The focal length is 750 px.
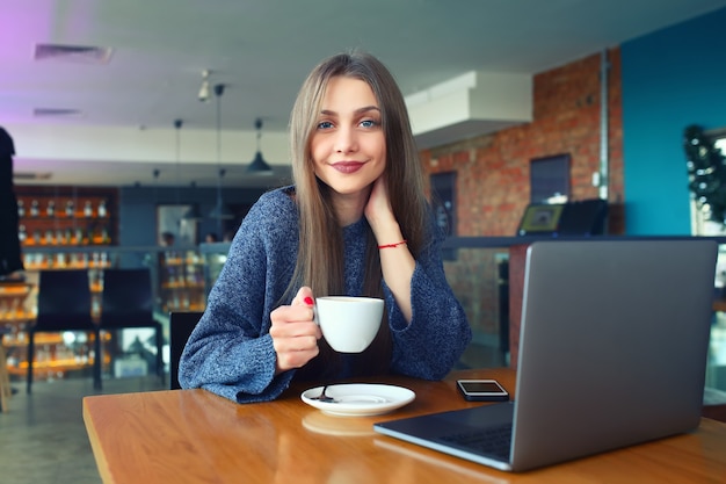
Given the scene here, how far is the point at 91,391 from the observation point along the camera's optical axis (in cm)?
479

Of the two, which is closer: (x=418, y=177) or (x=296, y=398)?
(x=296, y=398)

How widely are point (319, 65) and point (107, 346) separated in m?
4.20

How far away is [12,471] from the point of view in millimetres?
3141

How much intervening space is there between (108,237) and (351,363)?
48.5 ft

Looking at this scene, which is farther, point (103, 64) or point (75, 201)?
point (75, 201)

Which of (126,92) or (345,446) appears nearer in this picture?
(345,446)

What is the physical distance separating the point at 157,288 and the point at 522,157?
4082mm

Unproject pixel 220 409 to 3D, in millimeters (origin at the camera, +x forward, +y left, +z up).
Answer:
(1068, 202, -238)

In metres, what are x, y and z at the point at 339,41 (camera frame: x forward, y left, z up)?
(6.09, 0.19, 1.63)

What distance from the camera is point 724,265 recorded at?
4.05 meters

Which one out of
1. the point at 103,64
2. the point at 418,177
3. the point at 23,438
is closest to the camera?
the point at 418,177

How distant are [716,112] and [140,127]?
24.6ft

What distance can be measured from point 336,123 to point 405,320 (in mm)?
370

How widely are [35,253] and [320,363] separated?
464cm

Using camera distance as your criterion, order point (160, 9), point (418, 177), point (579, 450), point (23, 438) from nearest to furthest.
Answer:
point (579, 450) → point (418, 177) → point (23, 438) → point (160, 9)

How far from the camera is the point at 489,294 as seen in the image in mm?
3754

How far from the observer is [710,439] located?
0.93 metres

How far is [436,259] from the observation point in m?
1.43

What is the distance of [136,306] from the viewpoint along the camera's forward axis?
5.14 metres

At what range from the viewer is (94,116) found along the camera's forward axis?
31.3 ft

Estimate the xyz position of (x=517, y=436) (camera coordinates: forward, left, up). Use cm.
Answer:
(74, -15, -19)

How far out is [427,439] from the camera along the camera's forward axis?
0.85 meters
